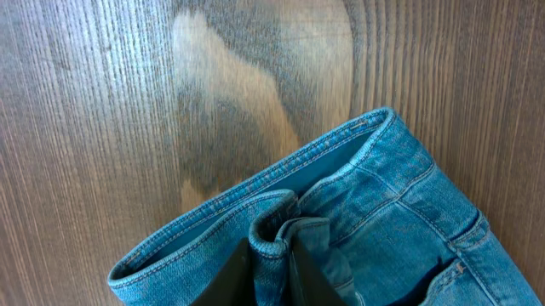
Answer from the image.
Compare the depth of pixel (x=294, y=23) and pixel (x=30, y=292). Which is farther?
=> Pixel (x=30, y=292)
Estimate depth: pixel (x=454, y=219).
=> 158mm
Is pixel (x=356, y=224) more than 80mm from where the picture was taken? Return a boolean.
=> True
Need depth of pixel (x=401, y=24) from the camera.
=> 148mm
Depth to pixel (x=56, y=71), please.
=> 159mm
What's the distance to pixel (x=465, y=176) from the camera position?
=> 163mm
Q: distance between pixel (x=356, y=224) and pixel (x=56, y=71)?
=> 194mm
